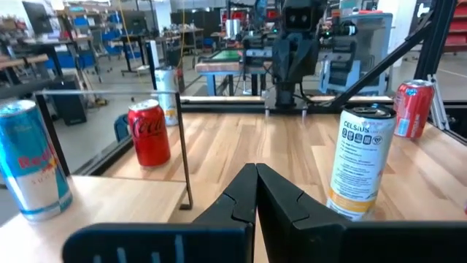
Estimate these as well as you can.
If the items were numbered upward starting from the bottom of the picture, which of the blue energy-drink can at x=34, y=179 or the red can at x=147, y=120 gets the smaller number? the blue energy-drink can
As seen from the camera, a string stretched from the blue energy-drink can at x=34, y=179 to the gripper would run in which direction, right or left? right
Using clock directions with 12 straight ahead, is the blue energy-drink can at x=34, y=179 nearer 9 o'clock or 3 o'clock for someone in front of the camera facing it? 3 o'clock
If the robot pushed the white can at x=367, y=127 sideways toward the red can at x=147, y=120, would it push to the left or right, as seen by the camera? left
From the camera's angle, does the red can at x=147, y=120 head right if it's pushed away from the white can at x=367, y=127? no
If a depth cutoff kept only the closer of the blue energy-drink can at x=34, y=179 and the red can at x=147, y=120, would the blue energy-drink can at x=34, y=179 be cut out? no
